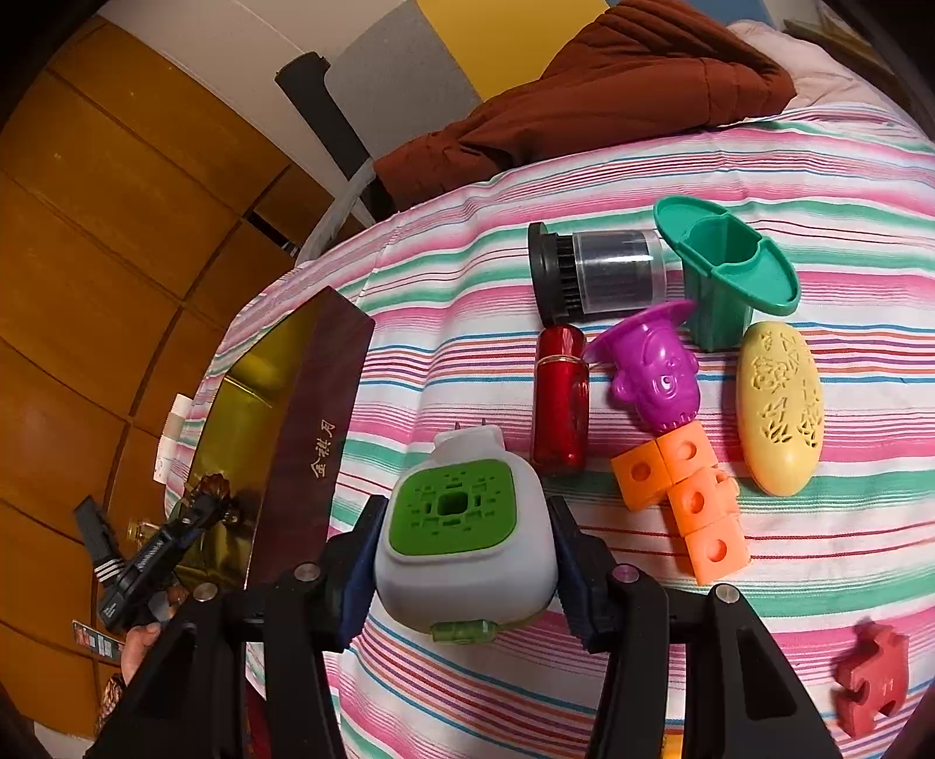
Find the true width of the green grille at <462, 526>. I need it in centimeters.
I'd estimate 3.5cm.
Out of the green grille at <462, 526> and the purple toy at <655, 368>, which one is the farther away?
That's the purple toy.
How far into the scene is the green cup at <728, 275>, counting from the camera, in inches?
Looks like 3.7in.
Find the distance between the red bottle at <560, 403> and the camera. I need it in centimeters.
It's 14.8cm away.
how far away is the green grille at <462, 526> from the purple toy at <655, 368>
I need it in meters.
0.092m or so.
